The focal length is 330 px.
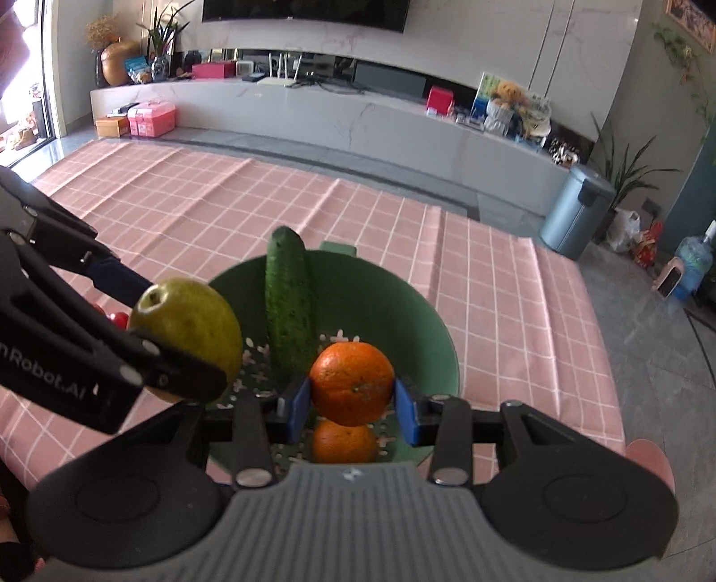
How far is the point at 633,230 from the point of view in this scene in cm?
136.6

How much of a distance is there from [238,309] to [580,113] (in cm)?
194.0

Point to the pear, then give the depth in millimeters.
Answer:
[190,331], 130 millimeters

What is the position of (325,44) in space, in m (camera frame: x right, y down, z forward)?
(-0.160, -1.398, 1.423)

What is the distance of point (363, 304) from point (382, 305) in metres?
0.018

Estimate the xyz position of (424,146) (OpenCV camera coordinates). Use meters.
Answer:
(0.342, -0.758, 1.481)

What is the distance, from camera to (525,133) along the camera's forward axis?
4.592 feet

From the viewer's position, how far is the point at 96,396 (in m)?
0.065

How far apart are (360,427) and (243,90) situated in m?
1.839

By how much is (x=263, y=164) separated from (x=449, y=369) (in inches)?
19.23

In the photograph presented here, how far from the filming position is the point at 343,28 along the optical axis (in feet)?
4.369

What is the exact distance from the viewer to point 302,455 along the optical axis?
22.6 centimetres

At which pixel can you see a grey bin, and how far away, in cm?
[575, 210], 115.4 cm

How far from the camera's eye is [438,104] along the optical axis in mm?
1438

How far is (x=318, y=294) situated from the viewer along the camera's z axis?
0.964 feet

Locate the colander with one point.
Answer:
(441,349)

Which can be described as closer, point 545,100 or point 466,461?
point 466,461

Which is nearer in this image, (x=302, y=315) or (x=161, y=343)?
(x=161, y=343)

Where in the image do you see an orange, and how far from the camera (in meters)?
[352,383], 0.134 meters

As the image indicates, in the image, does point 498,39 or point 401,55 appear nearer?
point 498,39

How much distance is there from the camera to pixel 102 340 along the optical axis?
0.077 meters
